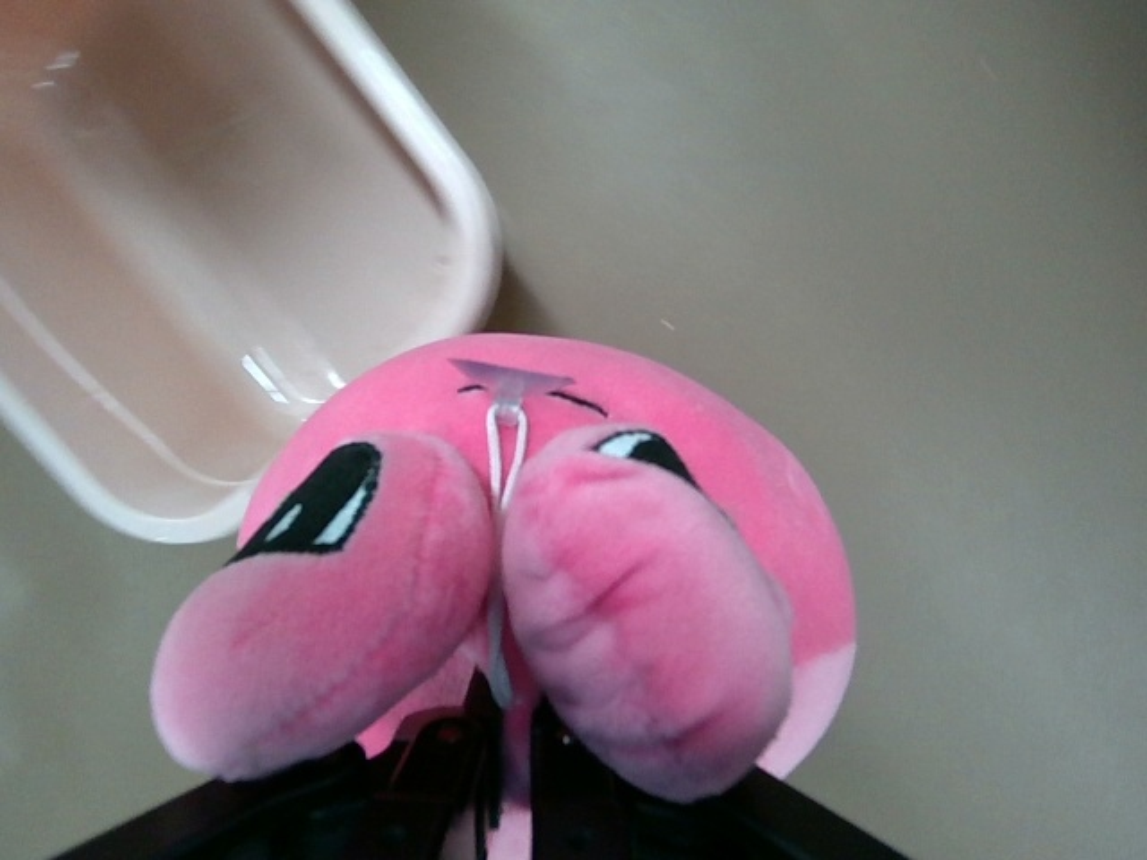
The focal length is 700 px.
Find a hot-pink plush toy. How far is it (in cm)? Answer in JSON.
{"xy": [540, 540], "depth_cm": 10.8}
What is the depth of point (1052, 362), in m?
0.396
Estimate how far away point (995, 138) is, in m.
0.377
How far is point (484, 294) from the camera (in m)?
0.299
